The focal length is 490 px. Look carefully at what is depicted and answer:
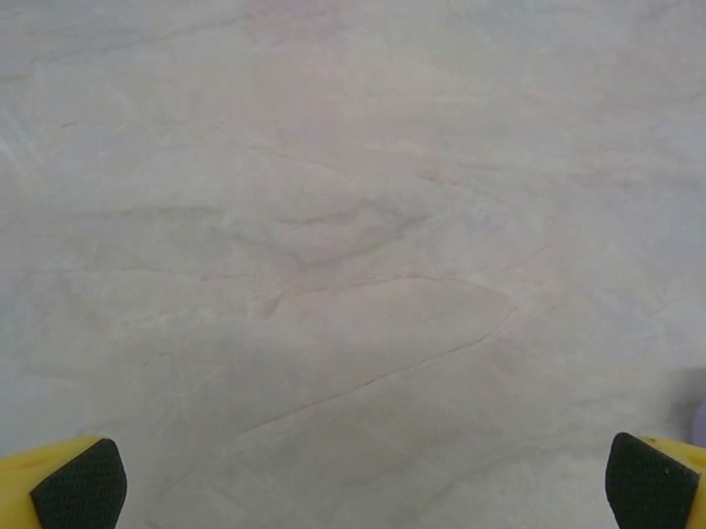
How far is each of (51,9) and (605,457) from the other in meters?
0.448

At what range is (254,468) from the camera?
167 millimetres

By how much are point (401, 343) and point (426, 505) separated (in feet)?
0.199

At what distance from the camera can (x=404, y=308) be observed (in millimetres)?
205

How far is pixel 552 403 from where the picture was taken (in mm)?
179

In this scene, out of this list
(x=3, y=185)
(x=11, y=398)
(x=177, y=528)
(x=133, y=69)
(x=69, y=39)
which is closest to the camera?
(x=177, y=528)

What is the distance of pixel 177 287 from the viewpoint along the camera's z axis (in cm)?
21.4

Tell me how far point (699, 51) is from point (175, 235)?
348 mm

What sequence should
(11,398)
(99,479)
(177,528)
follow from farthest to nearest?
(11,398)
(177,528)
(99,479)

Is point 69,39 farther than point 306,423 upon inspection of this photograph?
Yes

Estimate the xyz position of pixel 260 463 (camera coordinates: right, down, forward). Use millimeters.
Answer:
(-32, 69, 168)

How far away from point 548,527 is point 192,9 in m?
0.391

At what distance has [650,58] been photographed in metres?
0.318

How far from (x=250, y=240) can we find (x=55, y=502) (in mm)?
159

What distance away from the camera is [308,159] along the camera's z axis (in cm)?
26.2

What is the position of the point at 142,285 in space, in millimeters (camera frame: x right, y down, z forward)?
(-92, 9, 214)

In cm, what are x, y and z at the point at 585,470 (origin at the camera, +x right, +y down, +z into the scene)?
(8.0, 7.1, 16.4)

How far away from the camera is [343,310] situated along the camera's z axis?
0.205 meters

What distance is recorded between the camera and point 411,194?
0.804ft

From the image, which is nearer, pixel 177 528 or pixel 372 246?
pixel 177 528

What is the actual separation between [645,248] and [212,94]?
0.251 m

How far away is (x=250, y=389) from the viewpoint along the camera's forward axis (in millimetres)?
184

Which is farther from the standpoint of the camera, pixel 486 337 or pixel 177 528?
pixel 486 337
